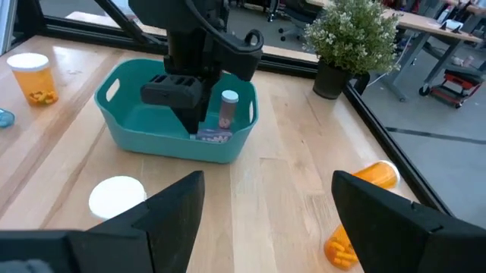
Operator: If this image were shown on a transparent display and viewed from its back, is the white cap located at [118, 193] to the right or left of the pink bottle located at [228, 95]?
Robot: right
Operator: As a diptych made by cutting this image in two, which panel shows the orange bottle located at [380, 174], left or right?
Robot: right
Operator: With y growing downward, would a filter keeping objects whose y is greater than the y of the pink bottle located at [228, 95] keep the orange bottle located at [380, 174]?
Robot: yes
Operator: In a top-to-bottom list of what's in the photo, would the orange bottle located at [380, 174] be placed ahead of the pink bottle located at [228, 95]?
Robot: no
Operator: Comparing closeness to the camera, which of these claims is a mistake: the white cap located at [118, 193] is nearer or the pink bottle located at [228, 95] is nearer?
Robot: the pink bottle is nearer
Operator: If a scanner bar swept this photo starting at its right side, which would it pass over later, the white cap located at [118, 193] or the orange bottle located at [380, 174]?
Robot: the white cap
